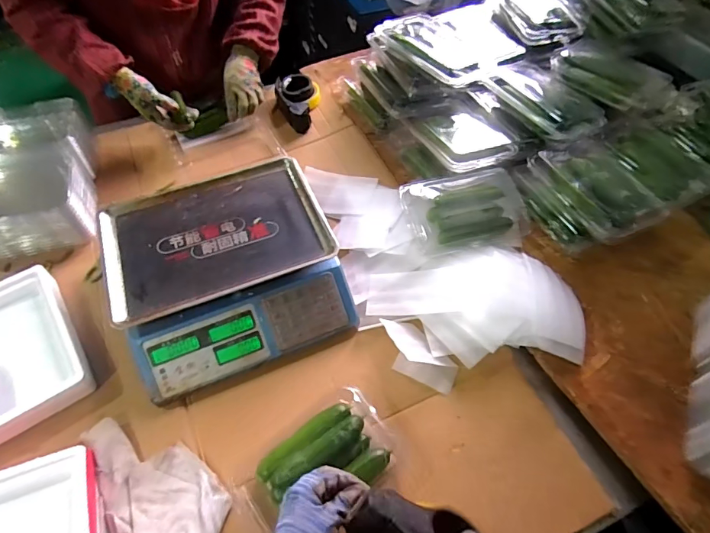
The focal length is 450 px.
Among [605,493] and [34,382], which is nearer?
[605,493]

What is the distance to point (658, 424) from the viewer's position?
619 millimetres

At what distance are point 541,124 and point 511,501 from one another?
608mm

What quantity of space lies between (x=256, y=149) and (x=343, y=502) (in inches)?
30.29

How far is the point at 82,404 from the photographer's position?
0.658m

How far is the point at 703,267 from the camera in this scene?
770 mm

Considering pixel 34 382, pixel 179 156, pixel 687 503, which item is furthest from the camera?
pixel 179 156

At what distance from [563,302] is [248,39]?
0.829 meters

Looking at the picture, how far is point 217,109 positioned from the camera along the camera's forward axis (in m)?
0.994

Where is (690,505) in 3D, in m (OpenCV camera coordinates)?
(0.413, 0.294, 0.552)

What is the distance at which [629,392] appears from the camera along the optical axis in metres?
0.646

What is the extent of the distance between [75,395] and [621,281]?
87.1 cm

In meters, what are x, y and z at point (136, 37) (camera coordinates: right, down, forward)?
(-0.459, -0.480, 0.941)

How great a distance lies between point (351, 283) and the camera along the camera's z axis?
0.757m

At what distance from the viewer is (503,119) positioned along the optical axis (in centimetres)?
87.6

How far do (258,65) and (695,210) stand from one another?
3.082ft

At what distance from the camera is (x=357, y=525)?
0.460 meters

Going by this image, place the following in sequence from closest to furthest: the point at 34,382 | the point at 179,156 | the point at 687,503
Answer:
the point at 687,503
the point at 34,382
the point at 179,156

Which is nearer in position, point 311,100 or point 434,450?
point 434,450

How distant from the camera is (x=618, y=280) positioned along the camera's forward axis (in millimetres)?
749

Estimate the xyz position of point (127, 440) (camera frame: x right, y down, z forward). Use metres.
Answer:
(-0.312, 0.240, 0.616)

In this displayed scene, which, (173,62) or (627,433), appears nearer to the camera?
(627,433)

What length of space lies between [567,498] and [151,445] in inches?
22.31
